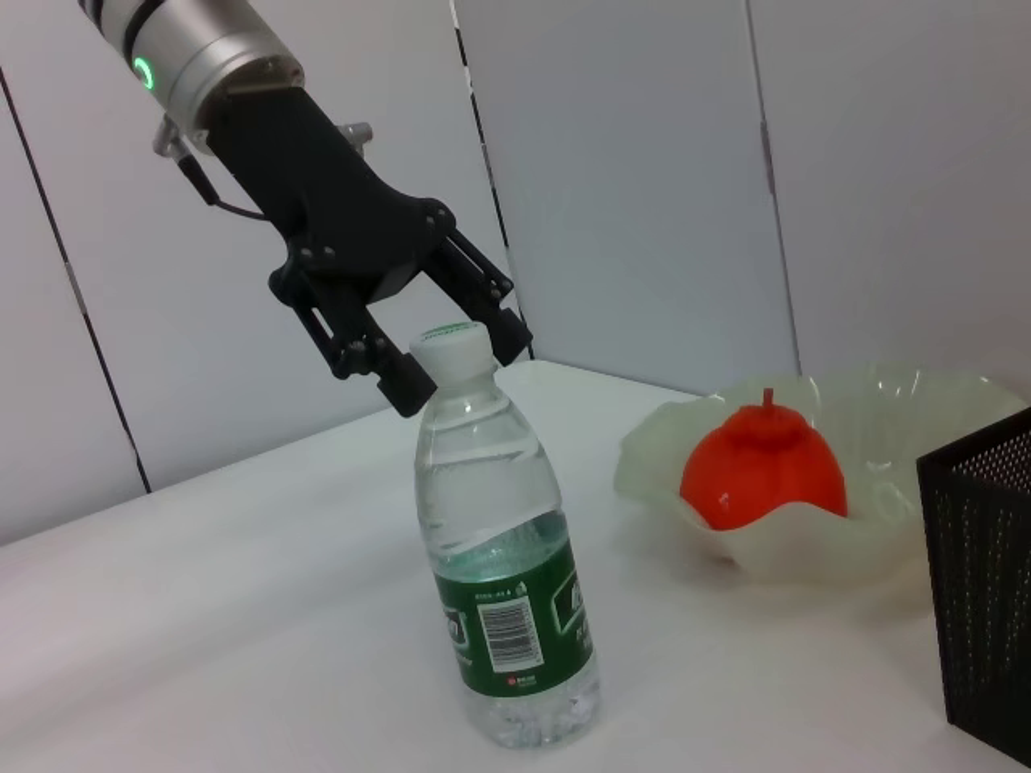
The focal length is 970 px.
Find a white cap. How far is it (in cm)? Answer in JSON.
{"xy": [450, 342], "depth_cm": 38.0}
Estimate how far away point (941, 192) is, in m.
0.544
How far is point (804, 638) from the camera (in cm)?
45.3
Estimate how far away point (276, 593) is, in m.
0.625
